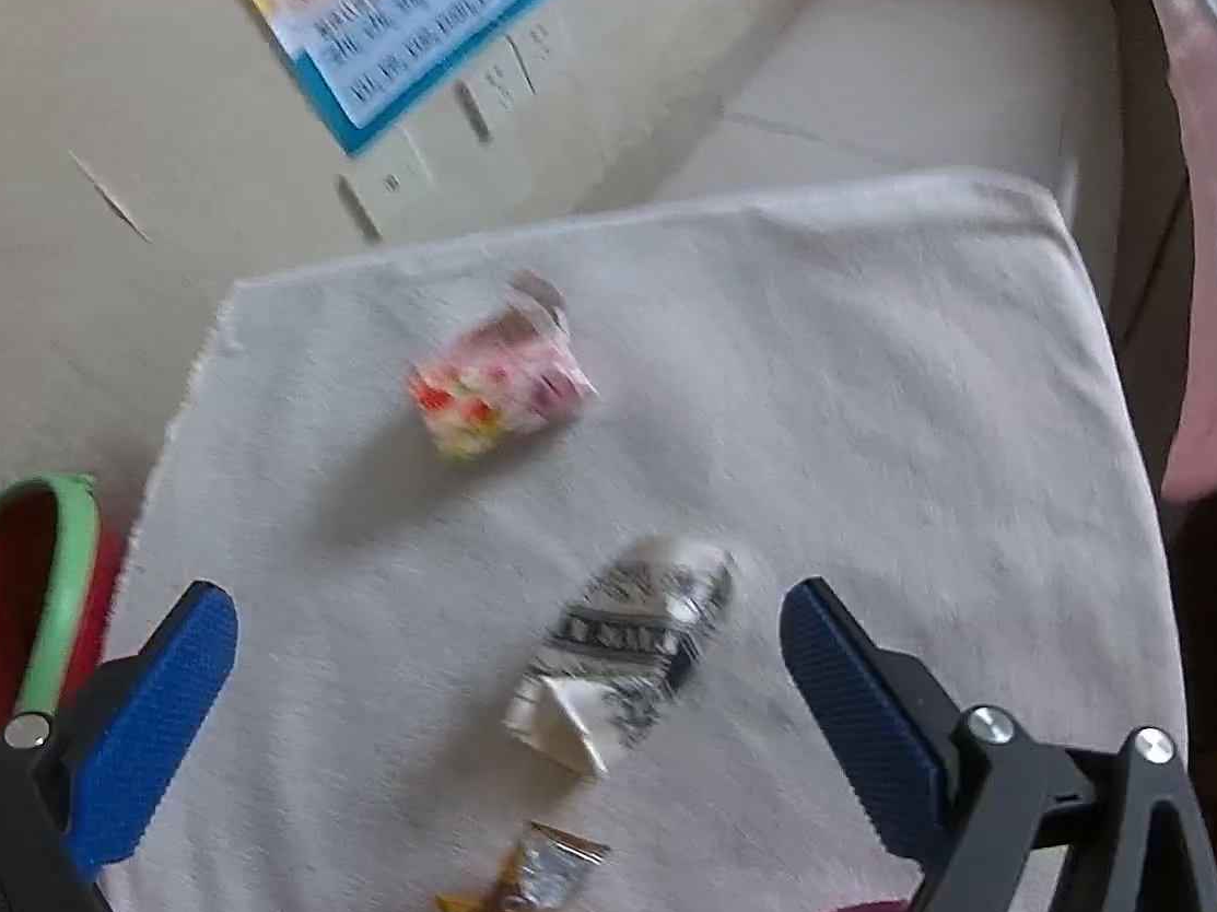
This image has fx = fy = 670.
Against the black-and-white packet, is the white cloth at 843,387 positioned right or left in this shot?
right
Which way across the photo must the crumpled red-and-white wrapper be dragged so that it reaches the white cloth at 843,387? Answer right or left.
right
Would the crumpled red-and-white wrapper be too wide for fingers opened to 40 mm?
yes
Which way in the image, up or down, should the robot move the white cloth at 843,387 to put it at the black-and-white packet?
down
